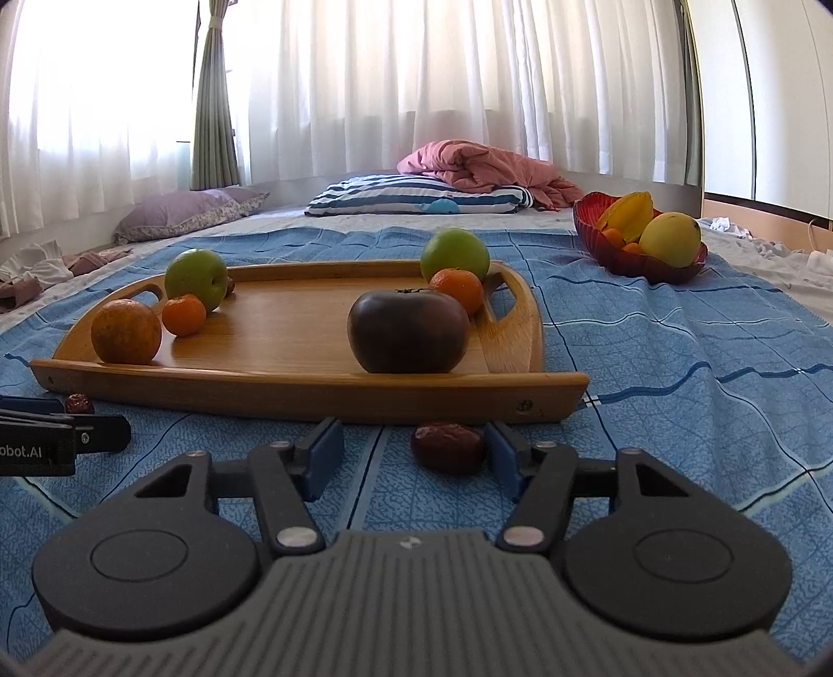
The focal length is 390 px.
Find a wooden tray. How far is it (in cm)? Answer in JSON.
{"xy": [273, 353], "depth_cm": 24.4}
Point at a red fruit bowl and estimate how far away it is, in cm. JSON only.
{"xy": [620, 262], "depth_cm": 43.8}
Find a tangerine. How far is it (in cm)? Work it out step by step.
Pixel: (461, 285)
Edges: (438, 271), (482, 301)
Size in pixels = sqrt((482 - 438)^2 + (301 - 271)^2) = 53 px
True size ≈ 3.9 cm
Distance from the camera = focal length * true size / size in pixels = 390 * 3.9 / 53 = 28.7 cm
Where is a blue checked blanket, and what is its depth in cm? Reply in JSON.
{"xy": [712, 374], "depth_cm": 18.5}
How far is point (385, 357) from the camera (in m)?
0.18
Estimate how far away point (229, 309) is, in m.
0.33
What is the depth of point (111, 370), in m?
0.18
